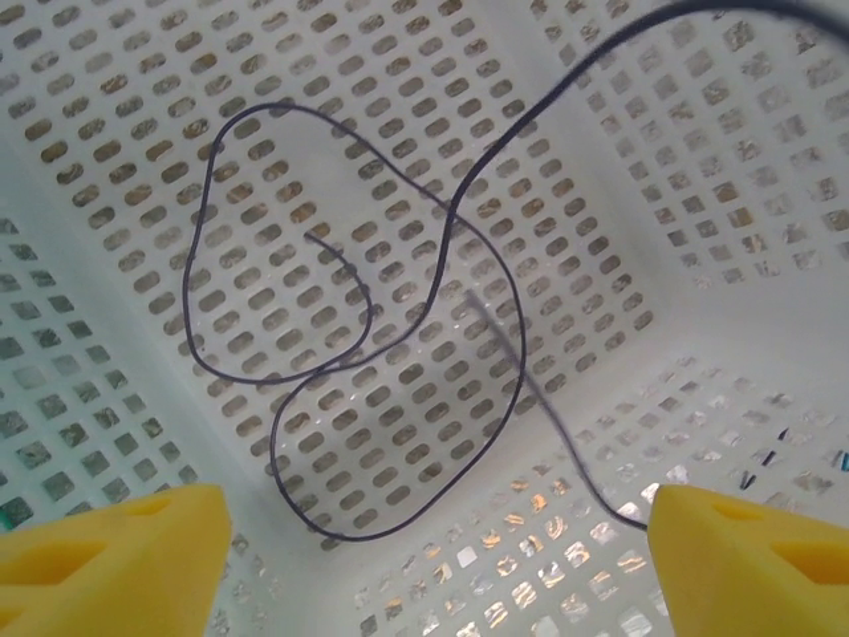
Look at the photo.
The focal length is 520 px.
<question>How far am I from the white perforated basket @ x=120, y=438, measured at the fingertips? No need to be exact.</question>
<answer>5 in</answer>
